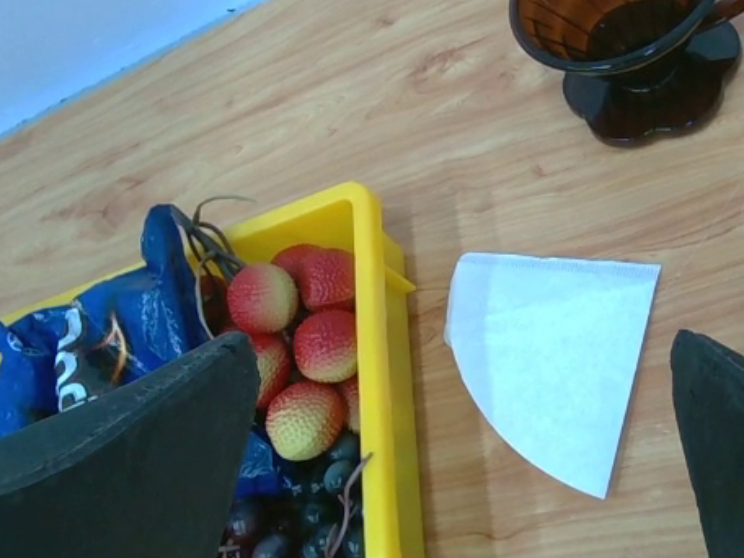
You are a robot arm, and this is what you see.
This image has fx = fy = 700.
**Question:** teleop check: sideways distance from claw to the yellow tray near (330,219)? Tell me briefly.
**Answer:** Roughly 70 mm to the left for the yellow tray near (330,219).

**Question:** What's the remaining forward stroke to the yellow tray near (330,219)? Tell me briefly.
**Answer:** Something like 190 mm.

